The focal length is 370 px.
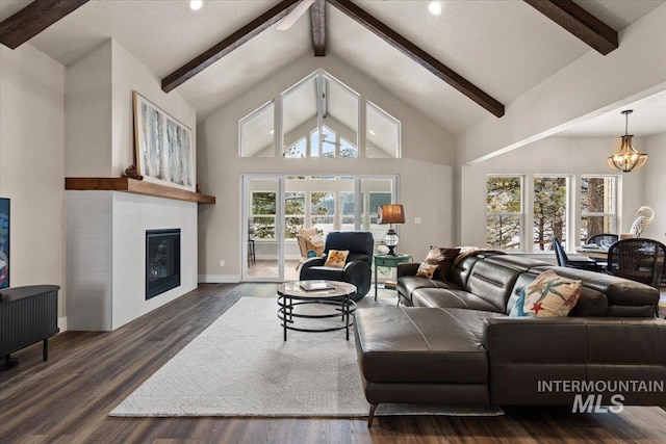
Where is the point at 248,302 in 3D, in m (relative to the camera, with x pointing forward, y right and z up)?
(5.23, -1.20, -1.14)

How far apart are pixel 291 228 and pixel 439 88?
352cm

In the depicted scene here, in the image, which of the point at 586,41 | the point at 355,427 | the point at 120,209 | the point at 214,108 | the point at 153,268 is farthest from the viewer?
the point at 214,108

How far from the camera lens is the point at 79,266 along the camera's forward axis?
12.9ft

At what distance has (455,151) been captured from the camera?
7.09m

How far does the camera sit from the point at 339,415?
222 centimetres

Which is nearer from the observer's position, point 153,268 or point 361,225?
point 153,268

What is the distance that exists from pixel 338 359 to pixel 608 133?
22.5 ft

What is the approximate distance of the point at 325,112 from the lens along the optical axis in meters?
7.07

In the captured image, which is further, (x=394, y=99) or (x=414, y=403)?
(x=394, y=99)

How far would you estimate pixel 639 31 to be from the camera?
2936mm

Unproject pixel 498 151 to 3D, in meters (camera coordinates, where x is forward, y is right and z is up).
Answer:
(5.46, 2.46, 1.05)

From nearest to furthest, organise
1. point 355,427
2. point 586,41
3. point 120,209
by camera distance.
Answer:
point 355,427 → point 586,41 → point 120,209

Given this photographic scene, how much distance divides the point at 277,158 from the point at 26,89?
3.91 meters

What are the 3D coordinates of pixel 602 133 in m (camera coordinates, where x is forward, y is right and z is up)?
(6.80, 4.96, 1.63)

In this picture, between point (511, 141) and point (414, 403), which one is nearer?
point (414, 403)

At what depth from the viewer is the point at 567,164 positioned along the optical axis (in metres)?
7.07

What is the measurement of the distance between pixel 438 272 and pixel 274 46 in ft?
14.4

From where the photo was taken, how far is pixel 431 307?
10.0 ft

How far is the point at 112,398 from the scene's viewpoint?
8.00 ft

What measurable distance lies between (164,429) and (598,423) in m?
2.52

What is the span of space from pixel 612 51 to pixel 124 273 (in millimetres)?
5301

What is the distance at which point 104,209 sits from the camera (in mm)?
3918
